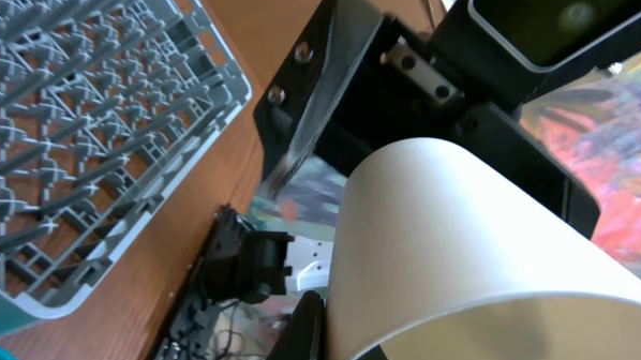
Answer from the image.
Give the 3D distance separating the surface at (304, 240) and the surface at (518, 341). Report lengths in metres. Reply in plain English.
The surface at (518, 341) lies at a distance from the surface at (304, 240) of about 0.381m.

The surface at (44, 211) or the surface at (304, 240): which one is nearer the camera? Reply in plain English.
The nearer to the camera, of the surface at (44, 211) and the surface at (304, 240), is the surface at (44, 211).

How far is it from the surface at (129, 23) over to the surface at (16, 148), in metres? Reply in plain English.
The straight-line distance between the surface at (129, 23) and the surface at (16, 148) is 0.261m.

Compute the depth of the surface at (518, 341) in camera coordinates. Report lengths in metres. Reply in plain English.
The distance from the camera to the surface at (518, 341) comes out to 0.103m.

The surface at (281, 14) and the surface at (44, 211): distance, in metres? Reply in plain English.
In the real scene, the surface at (281, 14) and the surface at (44, 211) are separated by 0.627m, point to point.

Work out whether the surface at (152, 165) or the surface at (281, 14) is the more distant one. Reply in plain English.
Measured from the camera, the farther of the surface at (152, 165) and the surface at (281, 14) is the surface at (281, 14).

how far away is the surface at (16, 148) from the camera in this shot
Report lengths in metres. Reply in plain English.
Along the camera's viewing axis, the surface at (16, 148) is 0.364m out.

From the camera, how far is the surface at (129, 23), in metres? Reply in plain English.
From the viewpoint of this photo, the surface at (129, 23) is 0.526m away.

